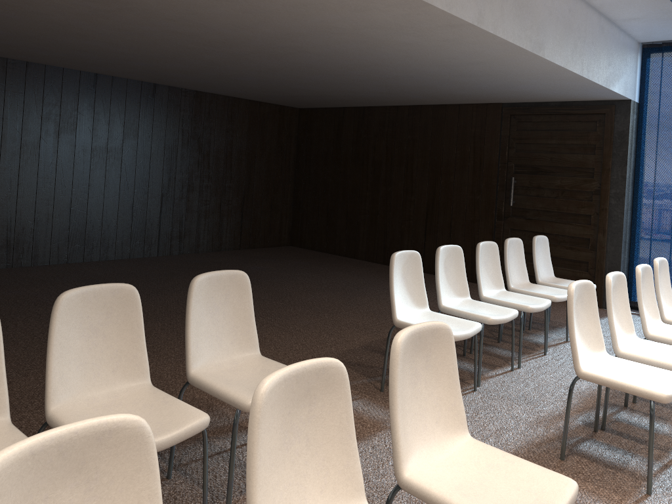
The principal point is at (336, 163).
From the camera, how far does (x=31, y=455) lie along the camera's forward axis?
107cm

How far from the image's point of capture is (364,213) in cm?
916

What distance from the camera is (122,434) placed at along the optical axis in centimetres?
120

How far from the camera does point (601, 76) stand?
19.1 ft

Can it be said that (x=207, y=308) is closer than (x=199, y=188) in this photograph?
Yes

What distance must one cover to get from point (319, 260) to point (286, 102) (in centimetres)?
265

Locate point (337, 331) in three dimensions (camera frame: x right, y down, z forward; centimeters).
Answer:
(1, 149, 507)

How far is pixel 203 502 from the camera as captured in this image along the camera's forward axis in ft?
7.32

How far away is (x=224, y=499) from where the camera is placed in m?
2.45

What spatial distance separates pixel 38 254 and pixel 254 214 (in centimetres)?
344

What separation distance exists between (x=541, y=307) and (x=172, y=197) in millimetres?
5611

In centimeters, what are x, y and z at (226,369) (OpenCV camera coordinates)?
(-52, 98, 272)

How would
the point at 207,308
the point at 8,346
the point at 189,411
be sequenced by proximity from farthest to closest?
the point at 8,346 > the point at 207,308 > the point at 189,411

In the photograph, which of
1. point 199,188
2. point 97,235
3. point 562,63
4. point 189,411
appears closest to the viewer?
point 189,411

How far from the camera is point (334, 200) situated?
378 inches

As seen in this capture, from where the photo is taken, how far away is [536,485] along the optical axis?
6.09ft

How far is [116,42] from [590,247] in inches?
225

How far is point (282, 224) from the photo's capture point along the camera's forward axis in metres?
10.1

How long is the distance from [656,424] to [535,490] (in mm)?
2238

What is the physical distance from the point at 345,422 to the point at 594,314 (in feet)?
7.25

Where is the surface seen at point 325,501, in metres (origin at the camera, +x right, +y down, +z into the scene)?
(-0.03, 0.94, 1.59)

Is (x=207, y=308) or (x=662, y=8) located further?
(x=662, y=8)

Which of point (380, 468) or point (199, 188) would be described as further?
point (199, 188)
